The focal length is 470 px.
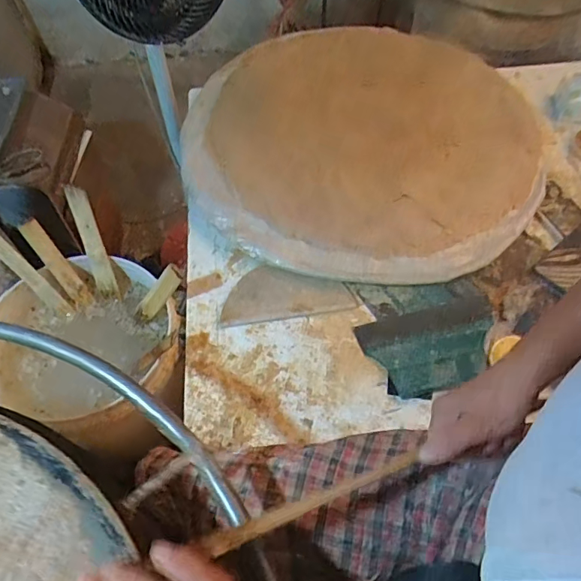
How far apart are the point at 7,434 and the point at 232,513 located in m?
0.225

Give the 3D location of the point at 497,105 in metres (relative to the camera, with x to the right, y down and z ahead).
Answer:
(0.438, -0.392, 0.987)

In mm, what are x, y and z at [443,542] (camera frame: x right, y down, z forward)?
(148, 244, 452)

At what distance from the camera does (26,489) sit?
41.8cm

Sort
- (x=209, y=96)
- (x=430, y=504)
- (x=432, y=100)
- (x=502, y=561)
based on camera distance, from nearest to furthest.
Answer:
(x=502, y=561) → (x=430, y=504) → (x=432, y=100) → (x=209, y=96)

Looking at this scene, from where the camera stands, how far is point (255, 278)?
30.00 inches

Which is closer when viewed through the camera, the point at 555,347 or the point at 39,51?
the point at 555,347

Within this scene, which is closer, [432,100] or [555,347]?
[555,347]

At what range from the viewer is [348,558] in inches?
17.92

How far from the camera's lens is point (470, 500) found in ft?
1.514

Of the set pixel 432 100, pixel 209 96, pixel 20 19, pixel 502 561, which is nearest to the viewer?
pixel 502 561

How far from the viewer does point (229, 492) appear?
437 millimetres

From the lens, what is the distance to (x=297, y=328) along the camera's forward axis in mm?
727

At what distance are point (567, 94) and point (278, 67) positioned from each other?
0.600m

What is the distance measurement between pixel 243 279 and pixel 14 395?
39.7 centimetres

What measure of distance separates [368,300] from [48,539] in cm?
51.9

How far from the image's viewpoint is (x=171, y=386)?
74.7cm

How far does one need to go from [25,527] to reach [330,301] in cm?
48.7

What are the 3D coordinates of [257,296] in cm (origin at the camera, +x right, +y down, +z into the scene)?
(-5.3, 1.0, 74.4)

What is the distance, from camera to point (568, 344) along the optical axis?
0.394 metres

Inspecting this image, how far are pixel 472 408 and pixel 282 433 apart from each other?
297 millimetres

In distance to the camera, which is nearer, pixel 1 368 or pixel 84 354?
pixel 84 354

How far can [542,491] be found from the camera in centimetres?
27.6
